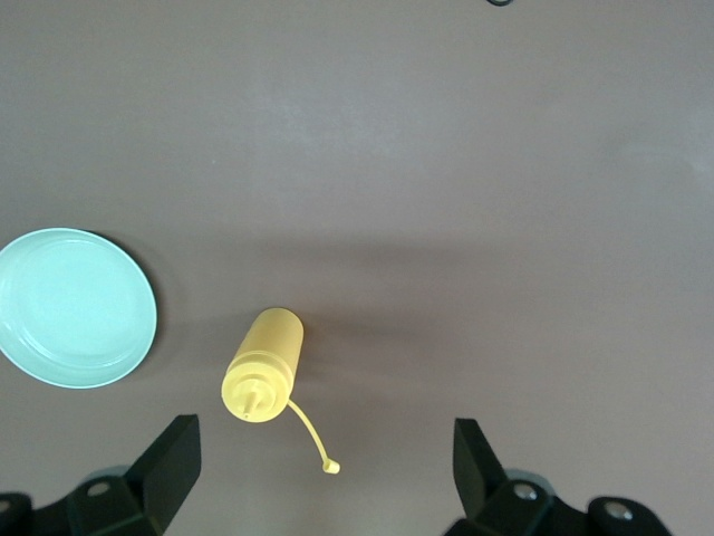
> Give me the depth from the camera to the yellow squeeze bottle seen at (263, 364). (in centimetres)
39.0 cm
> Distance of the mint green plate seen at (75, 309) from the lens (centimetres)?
52.7 cm
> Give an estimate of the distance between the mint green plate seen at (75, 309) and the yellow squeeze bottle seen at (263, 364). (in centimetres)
30.0 cm
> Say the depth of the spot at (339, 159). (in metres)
0.511 m
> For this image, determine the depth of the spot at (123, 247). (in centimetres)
52.1 cm
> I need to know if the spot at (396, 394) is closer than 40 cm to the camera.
no
